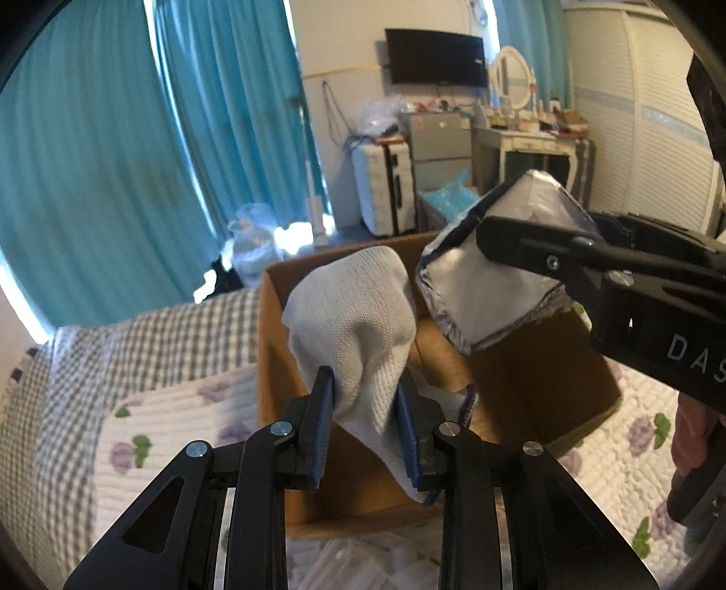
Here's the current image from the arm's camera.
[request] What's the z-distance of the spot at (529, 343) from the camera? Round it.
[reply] Approx. 0.2 m.
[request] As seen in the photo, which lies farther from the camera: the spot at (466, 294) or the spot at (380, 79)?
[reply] The spot at (380, 79).
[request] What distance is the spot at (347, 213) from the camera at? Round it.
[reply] Approx. 2.0 m.
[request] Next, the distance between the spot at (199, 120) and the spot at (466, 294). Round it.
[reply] Approx. 2.1 m.
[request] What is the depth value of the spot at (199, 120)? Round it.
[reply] Approx. 1.4 m.
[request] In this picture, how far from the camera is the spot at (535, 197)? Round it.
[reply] Approx. 0.1 m.
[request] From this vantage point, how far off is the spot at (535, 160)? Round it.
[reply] Approx. 1.7 m.
